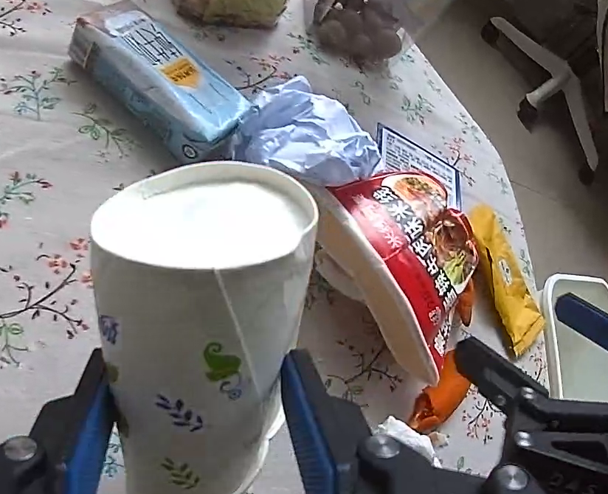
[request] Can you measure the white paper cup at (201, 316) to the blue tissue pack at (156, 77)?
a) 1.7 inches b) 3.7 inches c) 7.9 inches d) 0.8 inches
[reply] c)
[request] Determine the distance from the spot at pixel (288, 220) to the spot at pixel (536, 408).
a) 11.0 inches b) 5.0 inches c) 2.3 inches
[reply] b)
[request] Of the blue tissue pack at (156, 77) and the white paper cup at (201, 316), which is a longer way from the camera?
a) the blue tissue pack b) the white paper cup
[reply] a)
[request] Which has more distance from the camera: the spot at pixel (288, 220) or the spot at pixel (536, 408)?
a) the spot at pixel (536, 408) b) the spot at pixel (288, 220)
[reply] a)
